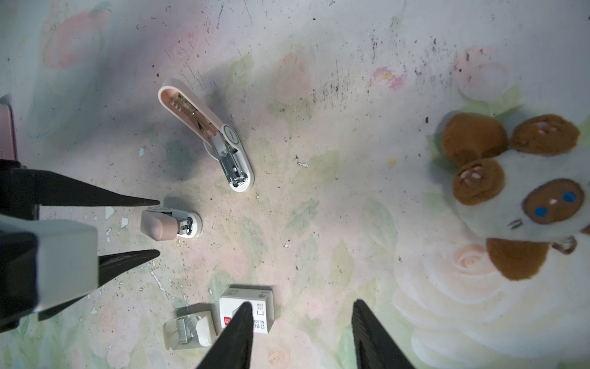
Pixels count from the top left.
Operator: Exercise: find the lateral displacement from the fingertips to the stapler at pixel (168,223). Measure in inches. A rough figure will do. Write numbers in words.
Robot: Left: five inches.
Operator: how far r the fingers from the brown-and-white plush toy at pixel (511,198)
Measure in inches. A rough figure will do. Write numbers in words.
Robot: Six inches.
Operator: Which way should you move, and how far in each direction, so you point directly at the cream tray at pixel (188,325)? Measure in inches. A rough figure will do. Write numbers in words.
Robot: Left: five inches, down: six inches.
